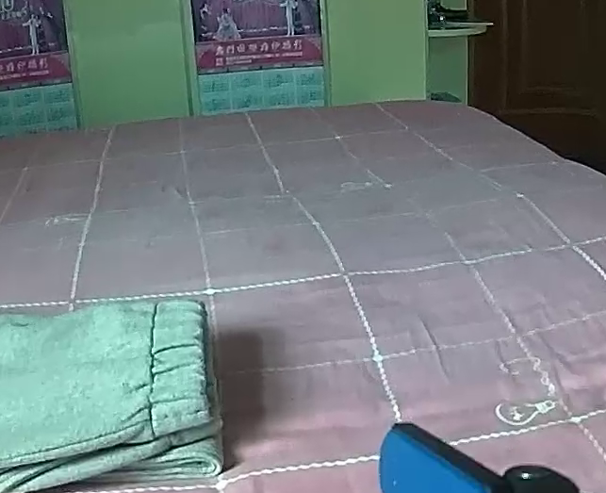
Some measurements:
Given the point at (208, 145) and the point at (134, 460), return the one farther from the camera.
point at (208, 145)
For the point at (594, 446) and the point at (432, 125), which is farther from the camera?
point at (432, 125)
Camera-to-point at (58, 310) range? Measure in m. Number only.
0.742
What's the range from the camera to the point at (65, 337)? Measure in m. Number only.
0.592
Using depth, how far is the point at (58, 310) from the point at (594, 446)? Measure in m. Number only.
0.564
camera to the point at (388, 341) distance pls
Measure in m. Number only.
0.657
